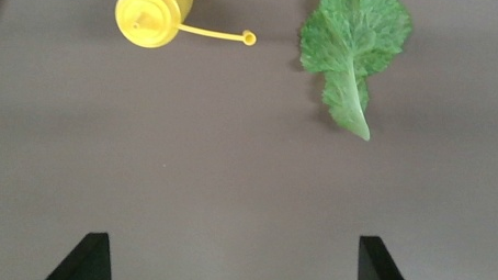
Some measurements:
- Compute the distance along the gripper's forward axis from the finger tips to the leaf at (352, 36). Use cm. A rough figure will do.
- About 30 centimetres.
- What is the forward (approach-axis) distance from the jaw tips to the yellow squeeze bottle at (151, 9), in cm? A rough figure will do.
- About 15 centimetres.
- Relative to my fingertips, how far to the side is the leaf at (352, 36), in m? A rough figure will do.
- Right by 0.11 metres.
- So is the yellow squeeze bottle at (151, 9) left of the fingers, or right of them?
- Left.
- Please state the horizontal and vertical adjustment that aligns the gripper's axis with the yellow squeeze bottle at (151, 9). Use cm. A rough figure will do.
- Left by 7 centimetres; up by 10 centimetres.
